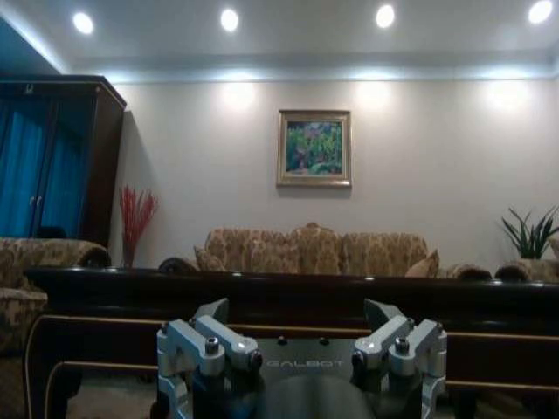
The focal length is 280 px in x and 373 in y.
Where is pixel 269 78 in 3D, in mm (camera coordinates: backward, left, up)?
(-3223, 166, 1166)

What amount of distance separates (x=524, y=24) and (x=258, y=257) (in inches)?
121.76

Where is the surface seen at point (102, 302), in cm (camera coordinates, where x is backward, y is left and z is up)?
(-79.5, 51.6, -18.8)

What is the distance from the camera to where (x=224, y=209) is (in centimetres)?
296.5

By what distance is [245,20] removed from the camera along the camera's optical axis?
2.834 metres

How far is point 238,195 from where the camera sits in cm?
298.8

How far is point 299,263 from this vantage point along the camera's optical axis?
2.503 metres

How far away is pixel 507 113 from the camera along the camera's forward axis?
9.749ft

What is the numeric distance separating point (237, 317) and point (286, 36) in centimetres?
274.9

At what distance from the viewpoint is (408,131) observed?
300.7 cm

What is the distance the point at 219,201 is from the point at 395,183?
183.1 cm

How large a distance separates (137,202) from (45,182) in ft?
2.737

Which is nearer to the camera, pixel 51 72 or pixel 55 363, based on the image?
pixel 55 363

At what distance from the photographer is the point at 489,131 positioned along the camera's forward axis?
2948 millimetres

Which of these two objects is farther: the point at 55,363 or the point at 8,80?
the point at 8,80

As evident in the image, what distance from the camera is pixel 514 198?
2.800 meters

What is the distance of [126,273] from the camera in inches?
30.00

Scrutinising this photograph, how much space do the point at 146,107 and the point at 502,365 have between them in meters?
3.527

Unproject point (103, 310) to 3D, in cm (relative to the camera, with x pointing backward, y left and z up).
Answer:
(-79.2, 51.2, -20.4)

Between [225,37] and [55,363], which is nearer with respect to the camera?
[55,363]

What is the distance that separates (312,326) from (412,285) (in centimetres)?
27.4
